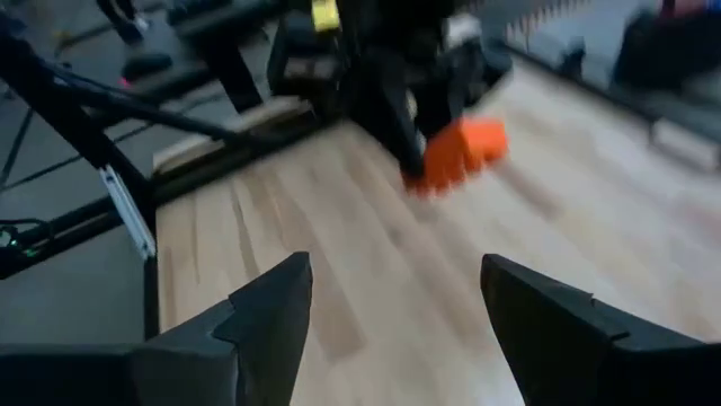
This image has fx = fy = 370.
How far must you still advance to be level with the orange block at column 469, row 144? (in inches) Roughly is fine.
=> 4 in in the pointing direction.
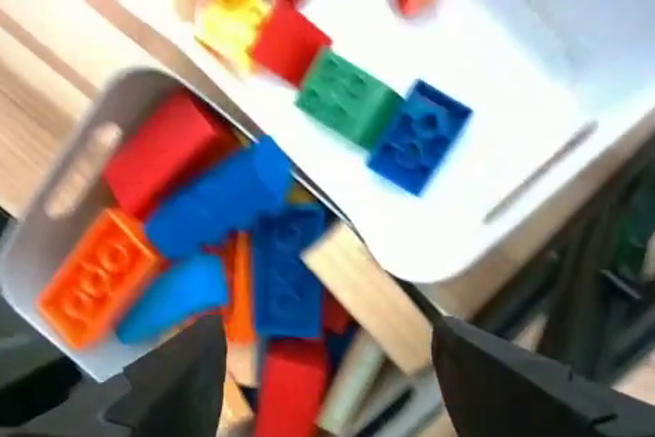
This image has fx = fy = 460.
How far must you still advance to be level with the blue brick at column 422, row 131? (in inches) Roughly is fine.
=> 6 in in the pointing direction.
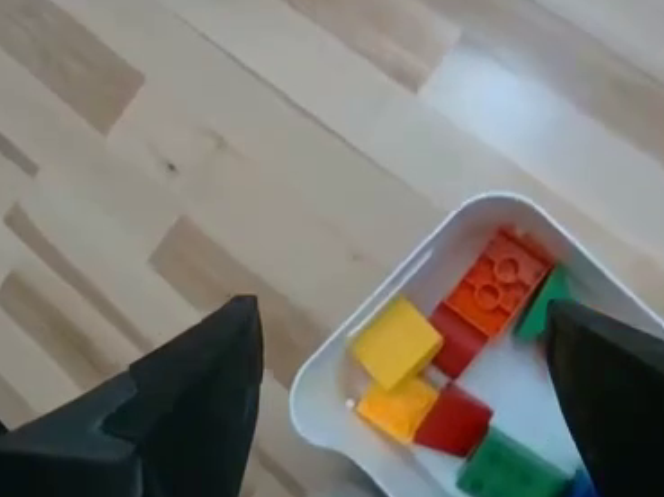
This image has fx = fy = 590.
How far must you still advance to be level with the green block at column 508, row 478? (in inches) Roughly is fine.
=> 5 in in the pointing direction.
